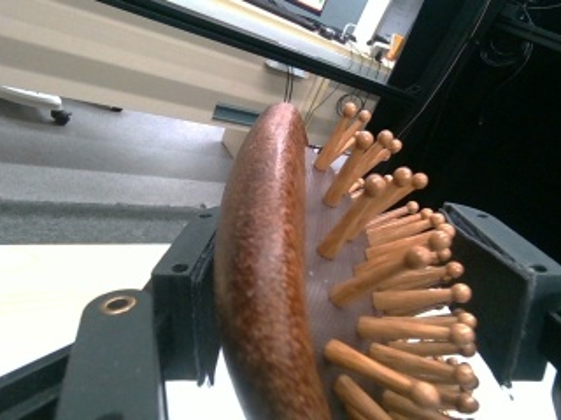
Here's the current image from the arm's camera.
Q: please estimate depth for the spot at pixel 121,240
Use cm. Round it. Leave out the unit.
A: 122
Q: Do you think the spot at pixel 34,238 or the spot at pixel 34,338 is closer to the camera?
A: spot at pixel 34,338
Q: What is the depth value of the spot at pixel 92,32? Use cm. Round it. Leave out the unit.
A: 106
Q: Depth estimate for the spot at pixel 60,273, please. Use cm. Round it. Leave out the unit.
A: 30
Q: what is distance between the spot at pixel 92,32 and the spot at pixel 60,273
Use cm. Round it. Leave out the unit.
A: 100
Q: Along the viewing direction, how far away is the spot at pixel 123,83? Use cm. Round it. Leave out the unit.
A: 119
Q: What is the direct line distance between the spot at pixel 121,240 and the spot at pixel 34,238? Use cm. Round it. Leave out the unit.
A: 23
